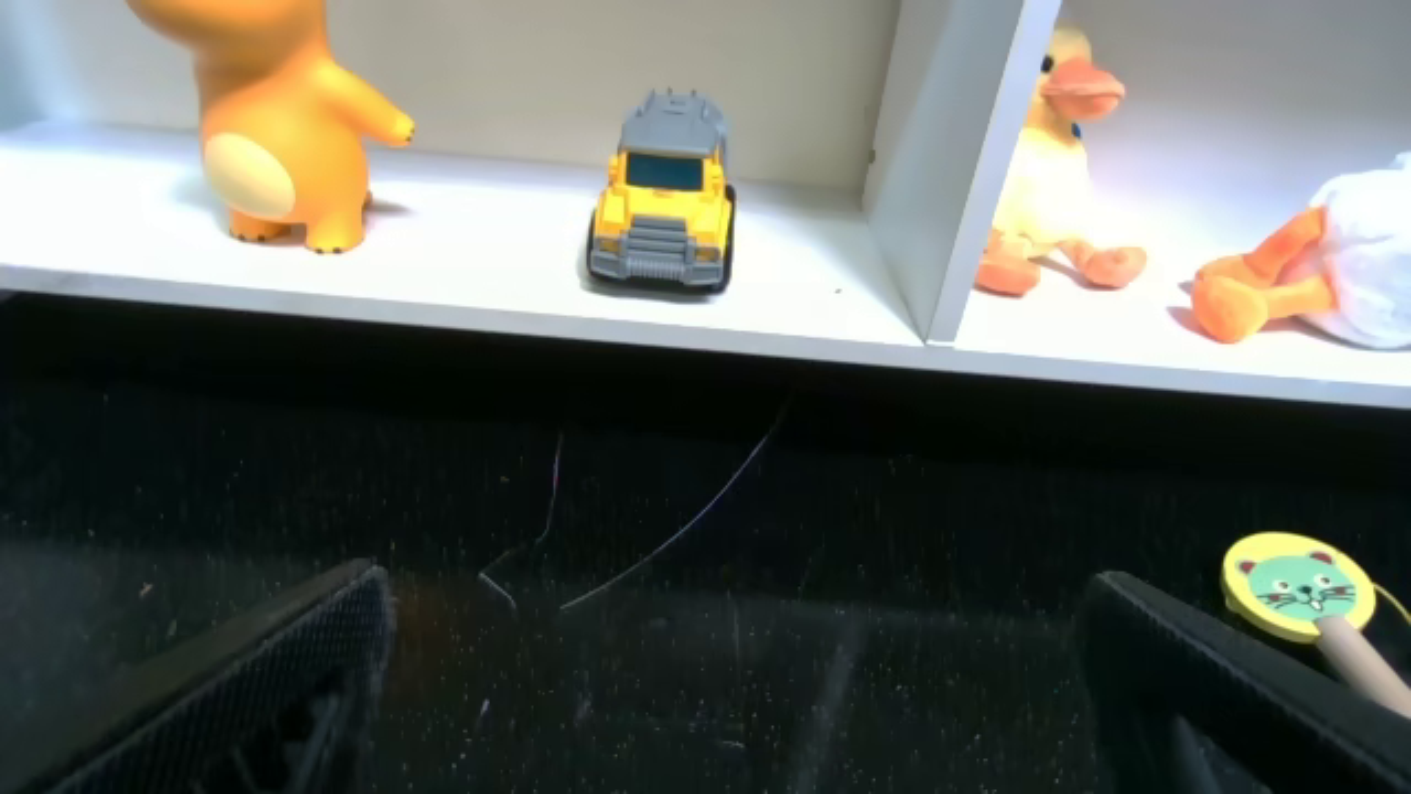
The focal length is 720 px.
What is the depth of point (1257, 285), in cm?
32.8
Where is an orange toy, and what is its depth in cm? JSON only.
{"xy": [292, 111], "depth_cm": 28.8}
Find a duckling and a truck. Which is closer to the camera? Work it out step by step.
Duckling: pixel (1046, 210), depth ≈ 34.0 cm
Truck: pixel (664, 217), depth ≈ 29.3 cm
Comparison: 29.3 < 34.0
Closer to the camera: truck
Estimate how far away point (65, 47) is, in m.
0.43
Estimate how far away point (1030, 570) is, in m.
0.32
